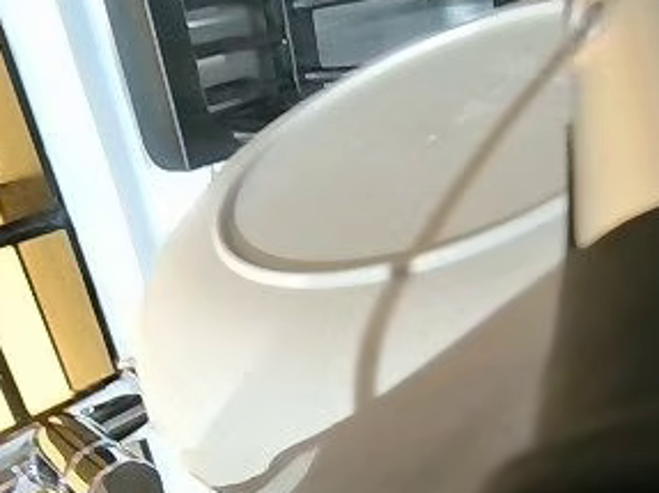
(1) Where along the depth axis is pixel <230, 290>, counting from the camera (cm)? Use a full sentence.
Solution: In this image, the depth of pixel <230, 290> is roughly 14.8 cm.
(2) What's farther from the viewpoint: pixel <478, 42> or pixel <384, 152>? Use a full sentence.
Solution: Between pixel <478, 42> and pixel <384, 152>, the one lying at greater depth is pixel <478, 42>.
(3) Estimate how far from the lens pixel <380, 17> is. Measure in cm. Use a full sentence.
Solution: In camera coordinates, pixel <380, 17> has a depth of 28.8 cm.
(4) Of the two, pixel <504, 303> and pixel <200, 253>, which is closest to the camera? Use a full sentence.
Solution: For pixel <504, 303> versus pixel <200, 253>, closer to the camera is pixel <504, 303>.
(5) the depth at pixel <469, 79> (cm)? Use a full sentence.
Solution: The range from the camera to pixel <469, 79> is 17.7 cm.
